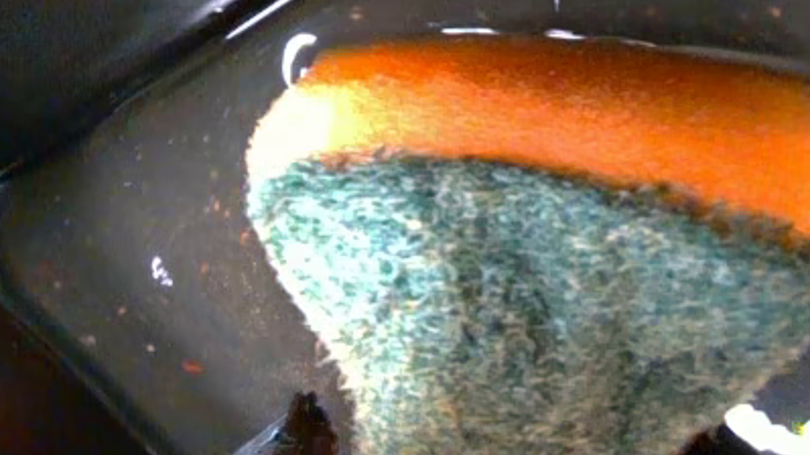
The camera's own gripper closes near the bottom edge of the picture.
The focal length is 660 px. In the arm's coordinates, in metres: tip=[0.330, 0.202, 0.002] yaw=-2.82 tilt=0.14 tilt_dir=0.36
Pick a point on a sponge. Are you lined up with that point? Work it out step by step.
Sponge: pixel (547, 210)
Spot straight below the gripper: (493, 438)
Offset right in the picture ≈ 0.007 m
Offset up in the picture ≈ 0.044 m
Picture right, in the arm's axes = (cos(yaw), sin(yaw)) = (cos(-2.82), sin(-2.82)) = (-0.949, -0.316)
Picture up, in the arm's axes = (-sin(yaw), cos(yaw)) = (0.316, -0.949)
Move = offset right * picture right + offset up * picture up = 0.007 * (-0.949, -0.316) + 0.044 * (0.316, -0.949) = (0.007, -0.044) m
Goal = tip + move = (0.330, 0.202) + (0.007, -0.044) = (0.337, 0.158) m
Distance to move = sqrt(0.007^2 + (-0.044)^2) = 0.045 m
Lined up (within 0.02 m)? 0.045 >= 0.02, so no
